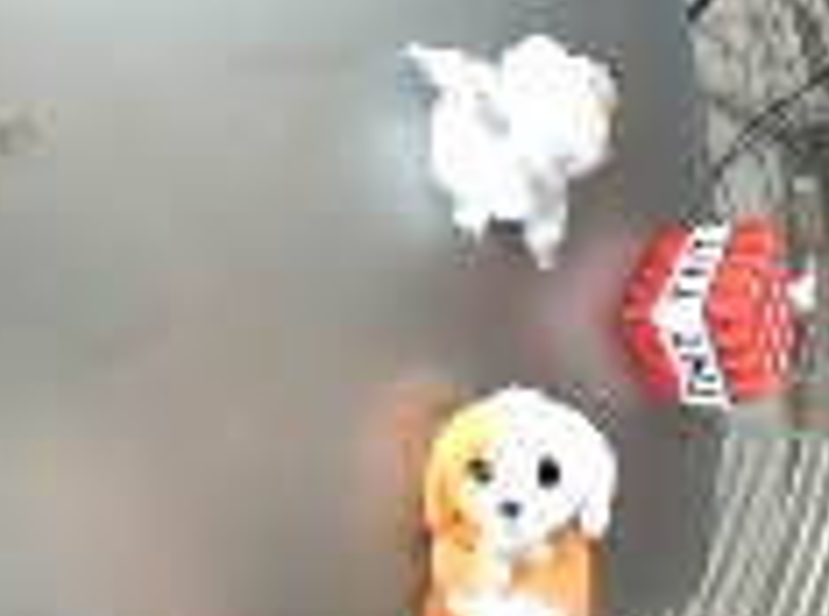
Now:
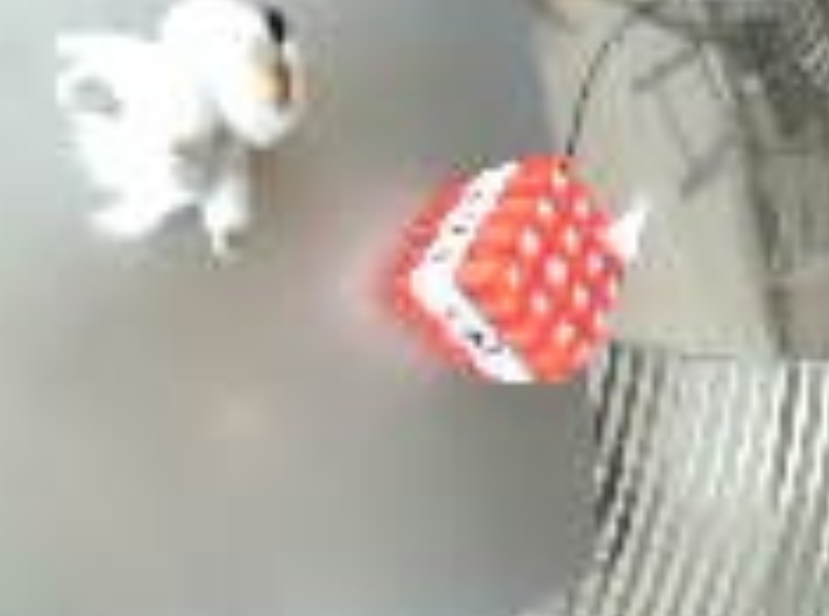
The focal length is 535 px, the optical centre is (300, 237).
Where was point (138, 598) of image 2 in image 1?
[400, 584]
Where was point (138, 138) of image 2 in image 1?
[504, 154]
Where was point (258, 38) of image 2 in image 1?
[605, 85]
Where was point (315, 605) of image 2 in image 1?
hidden
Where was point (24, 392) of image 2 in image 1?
[352, 370]
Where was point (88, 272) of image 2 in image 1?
[423, 262]
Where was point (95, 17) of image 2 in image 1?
[429, 31]
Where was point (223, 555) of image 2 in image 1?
hidden
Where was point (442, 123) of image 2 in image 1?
[650, 182]
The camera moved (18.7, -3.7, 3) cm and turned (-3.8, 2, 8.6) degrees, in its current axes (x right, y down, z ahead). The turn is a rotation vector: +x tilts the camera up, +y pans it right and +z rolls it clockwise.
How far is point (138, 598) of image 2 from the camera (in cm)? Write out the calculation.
In image 1: (400, 584)
Lens distortion: too large to triangulate
Depth ~ 28.7 cm
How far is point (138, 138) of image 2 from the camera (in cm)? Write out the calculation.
In image 1: (504, 154)
Lens distortion: too large to triangulate
Depth ~ 26.7 cm
